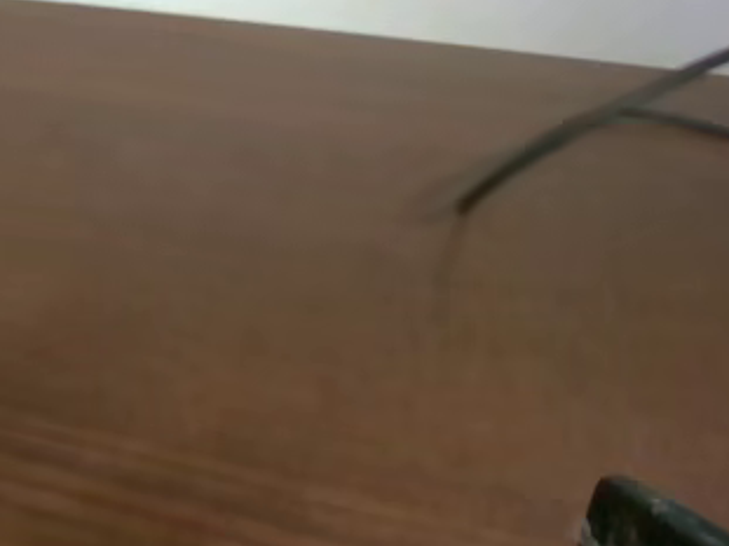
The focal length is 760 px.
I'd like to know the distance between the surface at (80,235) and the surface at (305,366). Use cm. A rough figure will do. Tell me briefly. Measured in 3D, the distance from the surface at (80,235) to the surface at (305,366) is 13 cm.
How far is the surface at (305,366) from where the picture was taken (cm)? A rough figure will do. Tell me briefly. From the lens, the surface at (305,366) is about 30 cm away.
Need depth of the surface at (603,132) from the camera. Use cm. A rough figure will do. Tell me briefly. From where the picture was taken, the surface at (603,132) is about 49 cm away.
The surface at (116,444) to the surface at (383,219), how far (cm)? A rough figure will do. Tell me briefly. Straight-line distance, the surface at (116,444) to the surface at (383,219): 18 cm.
